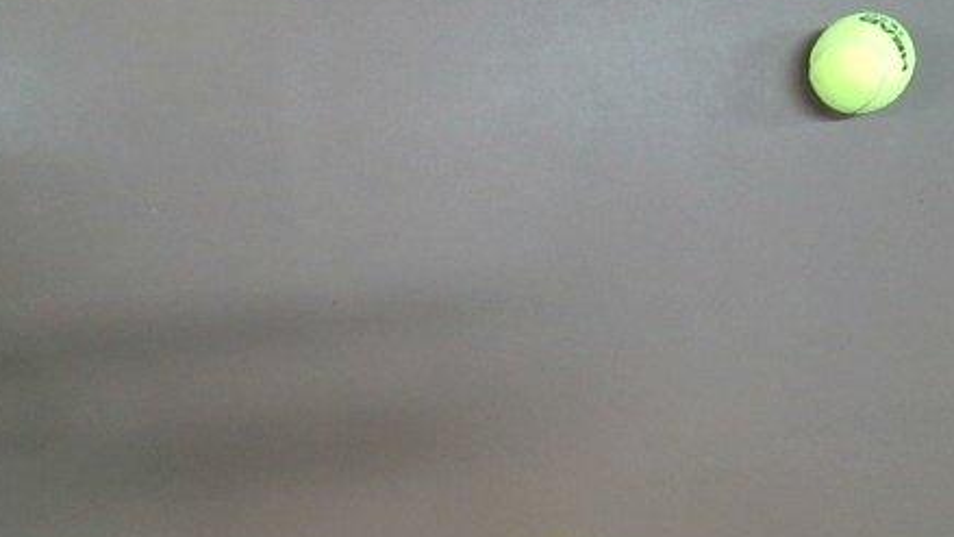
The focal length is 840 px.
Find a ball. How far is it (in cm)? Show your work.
Location: (865, 53)
Edge pixels: (827, 28), (895, 96)
Size in the image = √((895 − 827)² + (96 − 28)²) = 96 px
Actual size ≈ 6.5 cm
Depth = focal length × actual size ÷ size in the image = 840 × 6.5 ÷ 96 = 56.9 cm
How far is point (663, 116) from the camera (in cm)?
62.3
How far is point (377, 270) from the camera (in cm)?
64.9
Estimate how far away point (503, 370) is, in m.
0.660
